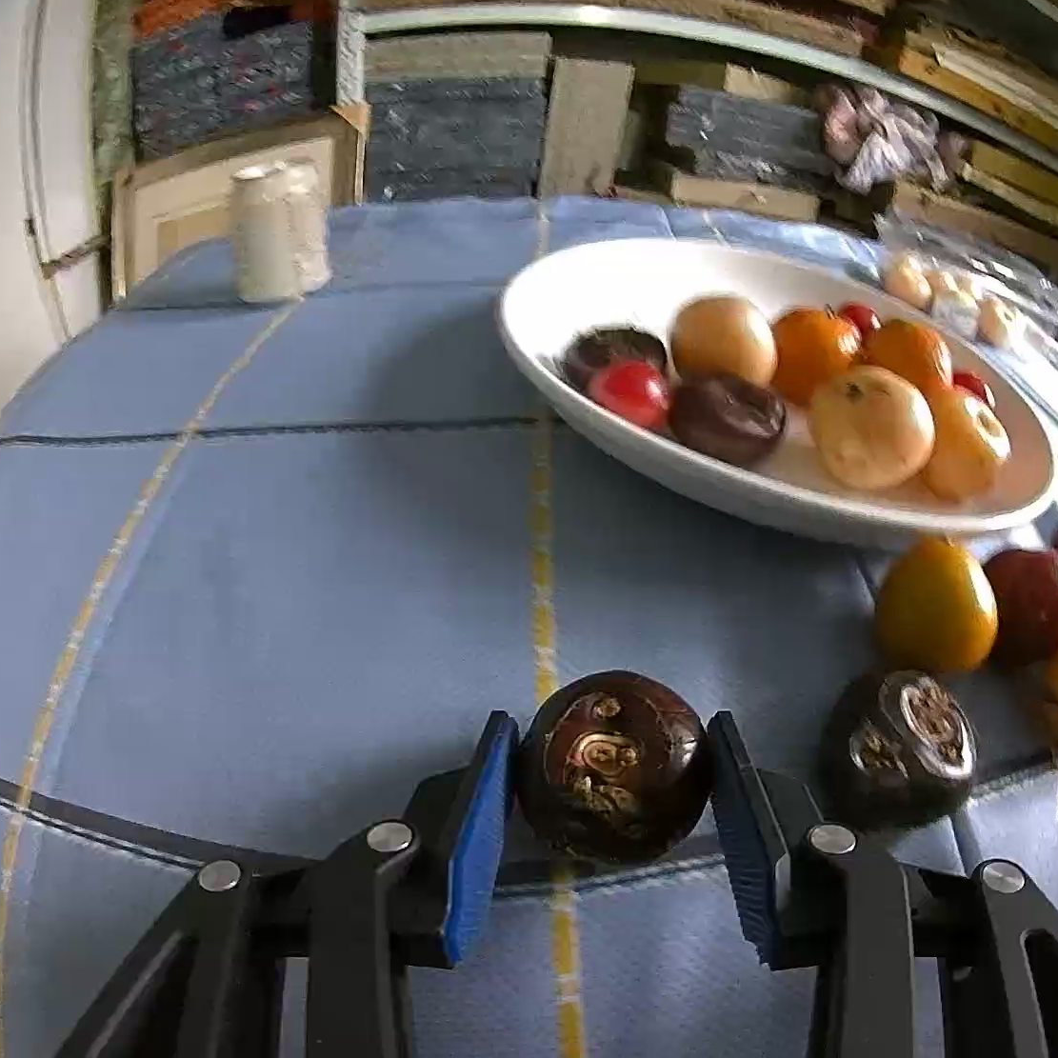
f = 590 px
(1) Which is at a greater distance from the camera, the dark round fruit at [612, 774] or the wide white oval bowl at [581, 289]? Answer in a sentence.
Solution: Looking at the dark round fruit at [612, 774] and the wide white oval bowl at [581, 289], the one further back is the wide white oval bowl.
(2) would the dark round fruit at [612, 774] be more than 0.02 m across
Solution: Yes.
